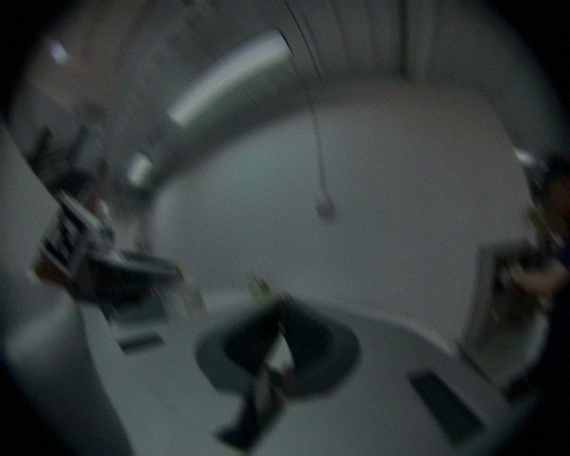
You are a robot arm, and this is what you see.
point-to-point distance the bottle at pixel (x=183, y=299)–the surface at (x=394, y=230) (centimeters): 83.1
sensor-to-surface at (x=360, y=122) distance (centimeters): 69.1
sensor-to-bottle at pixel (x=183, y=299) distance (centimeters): 13.9
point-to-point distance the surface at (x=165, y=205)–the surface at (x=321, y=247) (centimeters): 227.7
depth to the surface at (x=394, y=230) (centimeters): 58.2
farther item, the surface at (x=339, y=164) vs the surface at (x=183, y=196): surface at (x=183, y=196)
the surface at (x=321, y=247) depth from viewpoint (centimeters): 72.8
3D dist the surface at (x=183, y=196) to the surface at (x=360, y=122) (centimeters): 189.2
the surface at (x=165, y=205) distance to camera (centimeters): 163.1
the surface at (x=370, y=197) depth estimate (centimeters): 64.8
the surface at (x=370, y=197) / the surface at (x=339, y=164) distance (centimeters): 27.0
